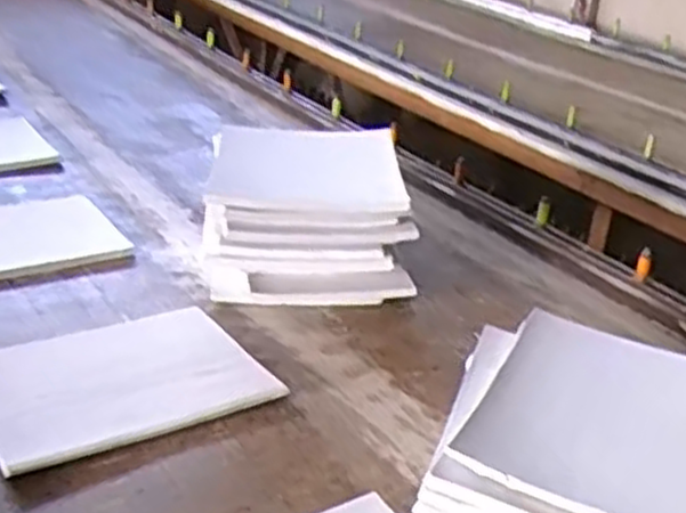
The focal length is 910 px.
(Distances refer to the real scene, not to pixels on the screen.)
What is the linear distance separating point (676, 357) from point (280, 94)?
118.6 centimetres

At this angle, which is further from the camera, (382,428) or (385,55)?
(385,55)

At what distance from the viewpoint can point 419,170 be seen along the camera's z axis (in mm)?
1423

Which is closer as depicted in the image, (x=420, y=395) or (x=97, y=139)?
(x=420, y=395)

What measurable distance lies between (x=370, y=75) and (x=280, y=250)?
1.35 m

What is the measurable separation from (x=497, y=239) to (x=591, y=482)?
615 mm

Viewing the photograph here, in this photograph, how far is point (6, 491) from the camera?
0.76m

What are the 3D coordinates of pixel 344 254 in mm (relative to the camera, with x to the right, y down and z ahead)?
(2, -2, 1039)

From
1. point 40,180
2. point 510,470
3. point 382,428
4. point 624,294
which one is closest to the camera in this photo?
point 510,470

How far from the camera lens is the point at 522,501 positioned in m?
0.65

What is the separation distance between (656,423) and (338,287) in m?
0.44

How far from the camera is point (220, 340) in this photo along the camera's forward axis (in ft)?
3.18

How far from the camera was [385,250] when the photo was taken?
1.06 meters

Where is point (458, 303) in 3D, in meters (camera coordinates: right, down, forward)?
(0.141, 0.058, 1.106)

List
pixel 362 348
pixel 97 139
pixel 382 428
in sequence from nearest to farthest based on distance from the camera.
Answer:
pixel 382 428
pixel 362 348
pixel 97 139

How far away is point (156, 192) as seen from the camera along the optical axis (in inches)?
54.94

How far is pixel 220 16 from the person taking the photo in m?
2.85

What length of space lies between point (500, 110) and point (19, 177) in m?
1.03

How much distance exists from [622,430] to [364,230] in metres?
0.40

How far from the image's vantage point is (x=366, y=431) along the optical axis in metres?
0.87

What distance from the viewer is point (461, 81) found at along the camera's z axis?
2.15 m

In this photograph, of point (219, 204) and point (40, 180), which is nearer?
point (219, 204)

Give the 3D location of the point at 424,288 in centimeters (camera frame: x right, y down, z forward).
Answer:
(10.3, 4.1, 114.6)
